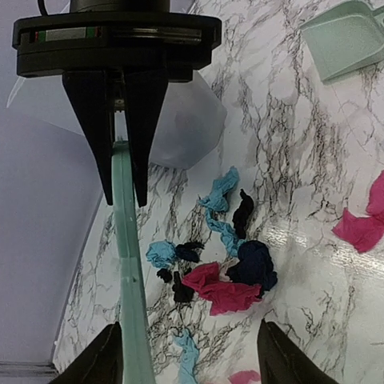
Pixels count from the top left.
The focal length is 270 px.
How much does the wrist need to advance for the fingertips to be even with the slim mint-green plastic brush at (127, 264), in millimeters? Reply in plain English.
The along-axis distance from the fingertips to the slim mint-green plastic brush at (127, 264) works out to 32 mm.
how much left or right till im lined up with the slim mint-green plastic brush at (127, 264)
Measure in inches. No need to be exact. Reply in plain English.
For the fingers to line up with the slim mint-green plastic brush at (127, 264), the hand should shift 1 in to the left.
